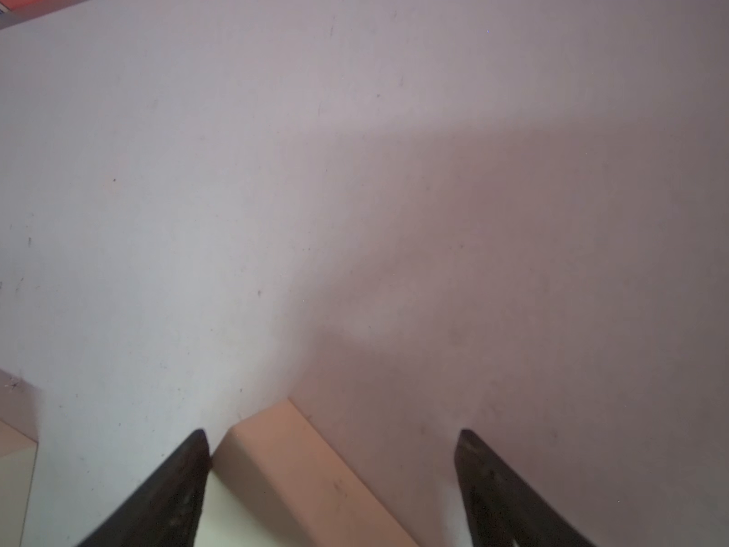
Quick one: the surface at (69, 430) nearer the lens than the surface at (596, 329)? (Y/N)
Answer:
N
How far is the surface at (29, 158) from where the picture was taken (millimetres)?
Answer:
201 millimetres
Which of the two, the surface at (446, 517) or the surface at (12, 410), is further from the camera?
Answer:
the surface at (12, 410)
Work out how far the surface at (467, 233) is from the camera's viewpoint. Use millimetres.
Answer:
117 millimetres
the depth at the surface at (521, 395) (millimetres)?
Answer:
108 millimetres
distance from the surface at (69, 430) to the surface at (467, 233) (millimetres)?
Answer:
239 millimetres
